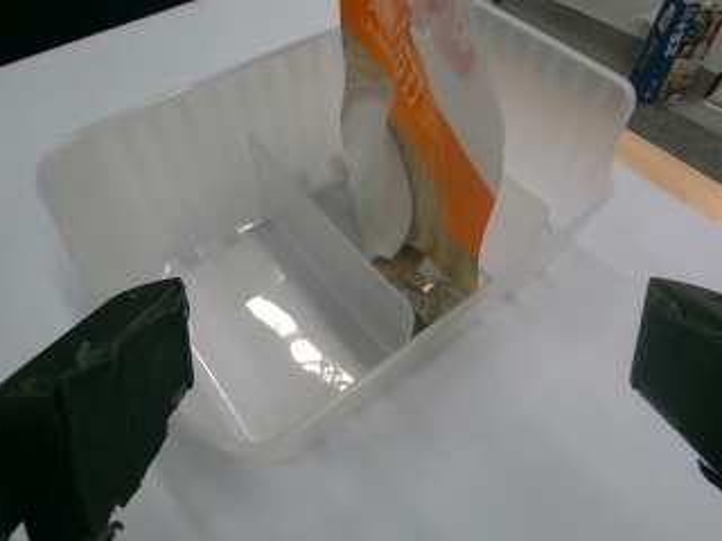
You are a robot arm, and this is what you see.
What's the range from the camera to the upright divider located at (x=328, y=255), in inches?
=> 9.2
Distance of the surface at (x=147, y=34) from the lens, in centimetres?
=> 41.0
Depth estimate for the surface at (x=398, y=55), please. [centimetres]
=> 19.4
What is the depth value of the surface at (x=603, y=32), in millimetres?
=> 1494
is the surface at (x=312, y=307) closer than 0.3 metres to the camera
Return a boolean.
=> True
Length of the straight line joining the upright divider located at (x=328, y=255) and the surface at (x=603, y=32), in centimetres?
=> 164.6
